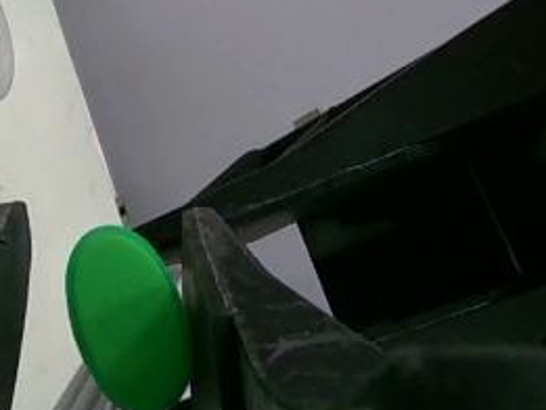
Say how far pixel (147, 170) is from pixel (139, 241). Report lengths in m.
Estimated: 0.547m.
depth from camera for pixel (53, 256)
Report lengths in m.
About 0.504m from the camera.
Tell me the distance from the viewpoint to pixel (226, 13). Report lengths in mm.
It's 620mm away.
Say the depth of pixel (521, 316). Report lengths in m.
About 0.163m from the camera.
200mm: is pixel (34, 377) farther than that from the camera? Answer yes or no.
yes
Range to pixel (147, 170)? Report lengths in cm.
Approximately 67.5cm.
